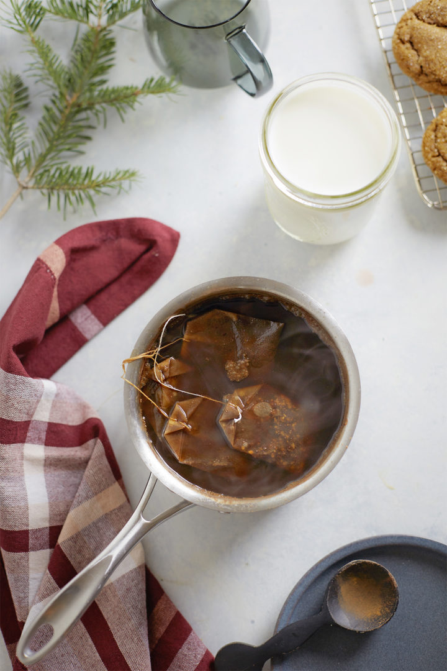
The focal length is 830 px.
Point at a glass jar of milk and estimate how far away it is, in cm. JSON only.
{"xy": [328, 156], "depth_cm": 56.7}
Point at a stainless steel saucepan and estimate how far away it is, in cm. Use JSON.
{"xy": [177, 484], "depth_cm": 54.1}
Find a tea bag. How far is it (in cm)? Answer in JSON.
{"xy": [231, 343], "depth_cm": 55.2}
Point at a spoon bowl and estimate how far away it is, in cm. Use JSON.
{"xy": [362, 596], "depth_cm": 58.1}
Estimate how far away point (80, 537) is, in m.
0.599
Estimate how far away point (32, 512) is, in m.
0.594
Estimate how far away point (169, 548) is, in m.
0.622
